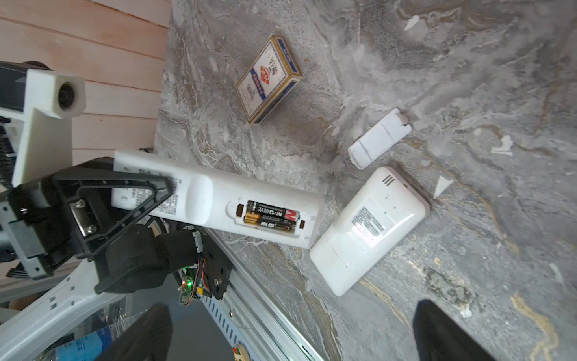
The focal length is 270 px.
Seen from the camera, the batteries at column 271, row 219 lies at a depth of 231 mm.
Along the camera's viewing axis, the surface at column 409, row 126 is 226 mm out.
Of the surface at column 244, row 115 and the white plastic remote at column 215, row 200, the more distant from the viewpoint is the surface at column 244, row 115.
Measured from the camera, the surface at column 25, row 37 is 446 mm away.
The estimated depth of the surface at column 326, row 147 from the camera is 288 mm.
